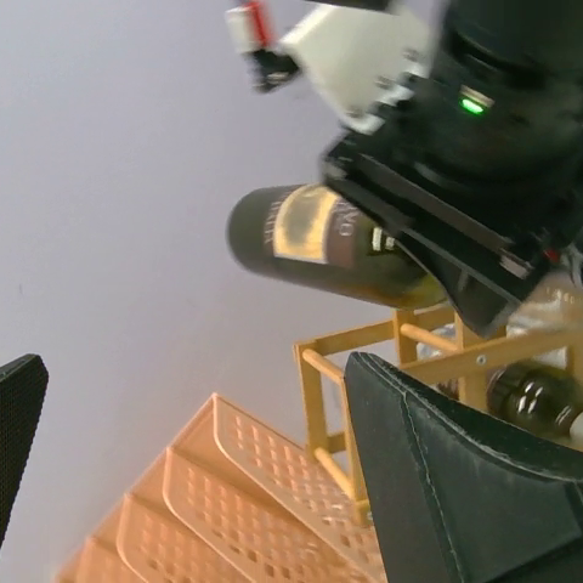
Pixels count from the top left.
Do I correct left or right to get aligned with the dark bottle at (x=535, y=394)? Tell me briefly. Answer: The answer is right.
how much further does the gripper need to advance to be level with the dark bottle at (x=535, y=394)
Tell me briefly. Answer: The dark bottle at (x=535, y=394): 12.7 centimeters.
